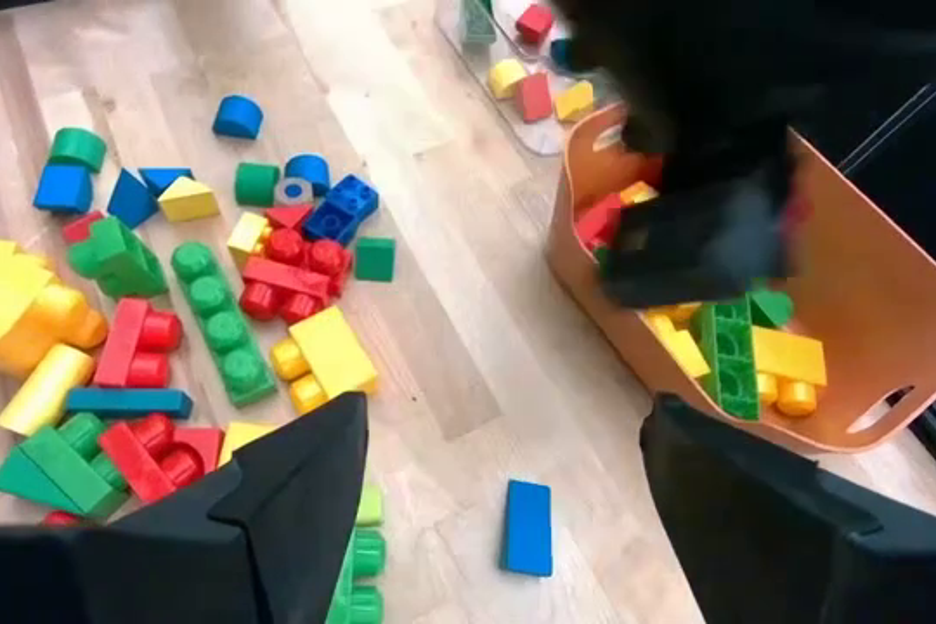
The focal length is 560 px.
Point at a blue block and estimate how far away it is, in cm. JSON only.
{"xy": [526, 548], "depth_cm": 35.9}
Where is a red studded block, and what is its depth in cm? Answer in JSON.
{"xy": [144, 335], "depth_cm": 38.4}
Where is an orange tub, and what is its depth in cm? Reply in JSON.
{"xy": [883, 305], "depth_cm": 41.3}
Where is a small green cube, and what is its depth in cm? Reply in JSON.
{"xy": [375, 252], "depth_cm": 44.9}
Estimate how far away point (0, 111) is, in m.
0.481
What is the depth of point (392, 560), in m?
0.366
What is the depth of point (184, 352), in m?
0.410
